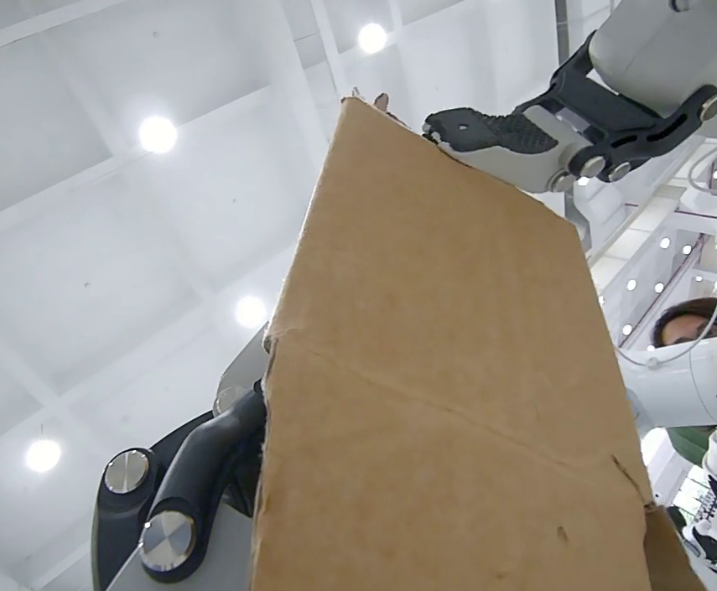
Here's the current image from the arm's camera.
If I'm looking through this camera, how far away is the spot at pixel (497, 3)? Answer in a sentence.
The distance from the camera to the spot at pixel (497, 3) is 163.1 in.
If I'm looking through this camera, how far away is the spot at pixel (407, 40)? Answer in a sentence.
The distance from the camera to the spot at pixel (407, 40) is 154.6 in.
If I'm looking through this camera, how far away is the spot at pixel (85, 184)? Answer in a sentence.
The distance from the camera to the spot at pixel (85, 184) is 134.7 in.
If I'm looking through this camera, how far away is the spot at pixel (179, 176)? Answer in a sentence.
The distance from the camera to the spot at pixel (179, 176) is 145.8 in.
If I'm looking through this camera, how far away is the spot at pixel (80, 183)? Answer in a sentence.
The distance from the camera to the spot at pixel (80, 183) is 133.9 in.
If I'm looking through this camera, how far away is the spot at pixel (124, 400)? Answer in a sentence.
The distance from the camera to the spot at pixel (124, 400) is 164.8 in.
